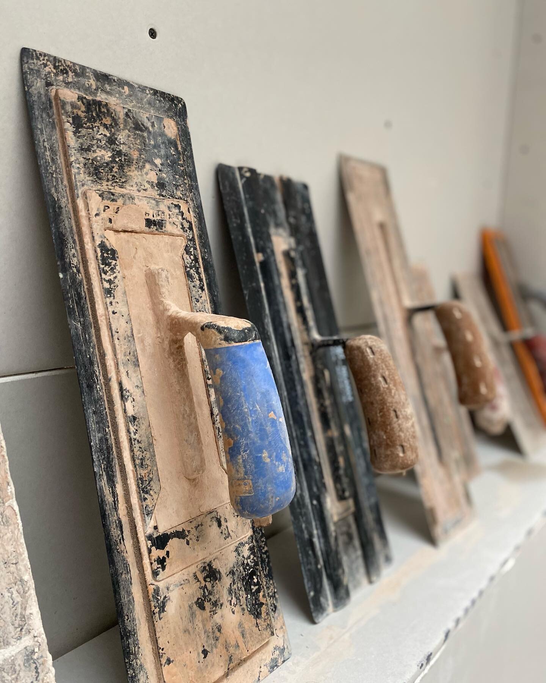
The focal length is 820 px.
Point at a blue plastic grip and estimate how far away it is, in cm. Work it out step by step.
Position in the image: (252, 430)
Edges: (236, 345), (267, 514)
Size in pixels = √((267 - 236)² + (514 - 345)²) = 172 px
Physical size ≈ 9.5 cm
Depth = focal length × physical size / size in pixels = 820 × 9.5 / 172 = 45.3 cm
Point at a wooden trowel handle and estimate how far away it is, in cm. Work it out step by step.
Position in the image: (383, 405)
Edges: (364, 335), (402, 471)
Size in pixels = √((402 - 364)² + (471 - 335)²) = 141 px
Physical size ≈ 9.5 cm
Depth = focal length × physical size / size in pixels = 820 × 9.5 / 141 = 55.2 cm
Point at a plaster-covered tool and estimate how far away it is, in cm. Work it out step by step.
Position in the image: (320, 387)
Edges: (266, 175), (365, 582)
Size in pixels = √((365 - 266)² + (582 - 175)²) = 419 px
Physical size ≈ 31.4 cm
Depth = focal length × physical size / size in pixels = 820 × 31.4 / 419 = 61.5 cm
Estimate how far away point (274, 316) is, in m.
0.607
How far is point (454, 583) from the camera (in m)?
0.635
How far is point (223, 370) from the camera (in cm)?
45.3
